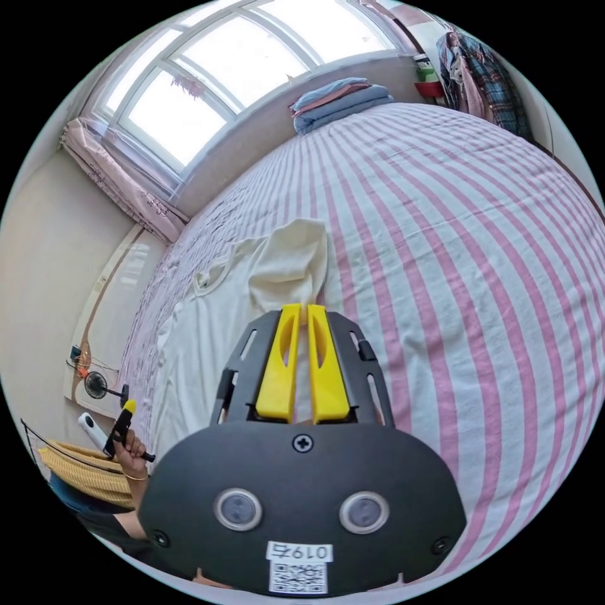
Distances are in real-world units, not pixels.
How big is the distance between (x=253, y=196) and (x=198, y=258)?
35.4 cm

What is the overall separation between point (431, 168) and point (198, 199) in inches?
83.24

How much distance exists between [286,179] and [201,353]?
0.577m

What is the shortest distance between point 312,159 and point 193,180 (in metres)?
1.608

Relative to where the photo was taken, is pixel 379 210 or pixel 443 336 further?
pixel 379 210

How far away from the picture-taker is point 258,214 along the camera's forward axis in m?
0.471

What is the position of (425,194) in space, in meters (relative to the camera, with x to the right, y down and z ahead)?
(0.170, -0.155, 0.182)

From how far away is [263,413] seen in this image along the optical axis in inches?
2.27

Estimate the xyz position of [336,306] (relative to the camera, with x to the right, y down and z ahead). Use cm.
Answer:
(3.6, 0.1, 19.5)

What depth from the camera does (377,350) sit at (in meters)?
0.149

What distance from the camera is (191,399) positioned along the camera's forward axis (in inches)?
10.31

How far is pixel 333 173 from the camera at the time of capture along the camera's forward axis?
1.144ft

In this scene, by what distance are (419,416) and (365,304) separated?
117 mm

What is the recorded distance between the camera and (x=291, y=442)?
4.4cm

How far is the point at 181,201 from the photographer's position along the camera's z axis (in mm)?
1477

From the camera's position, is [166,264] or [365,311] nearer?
[365,311]

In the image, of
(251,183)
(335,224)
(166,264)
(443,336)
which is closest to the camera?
(443,336)

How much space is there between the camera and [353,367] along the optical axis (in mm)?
74

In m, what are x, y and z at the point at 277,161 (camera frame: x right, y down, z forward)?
(-0.139, -0.750, 0.728)

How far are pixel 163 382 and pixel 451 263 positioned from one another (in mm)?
648

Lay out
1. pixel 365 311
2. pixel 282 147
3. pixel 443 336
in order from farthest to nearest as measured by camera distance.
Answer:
pixel 282 147
pixel 365 311
pixel 443 336

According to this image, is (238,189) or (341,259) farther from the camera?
(238,189)

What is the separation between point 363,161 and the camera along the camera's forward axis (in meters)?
0.308
